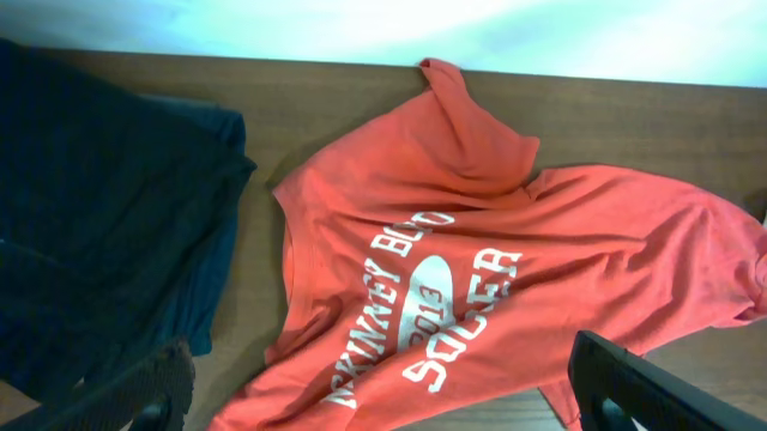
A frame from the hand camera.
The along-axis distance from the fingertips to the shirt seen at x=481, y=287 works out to 28.9 centimeters.
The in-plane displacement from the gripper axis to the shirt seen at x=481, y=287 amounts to 10.8 centimeters to the right and 19.4 centimeters down.
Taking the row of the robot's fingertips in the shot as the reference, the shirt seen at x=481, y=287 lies above it.
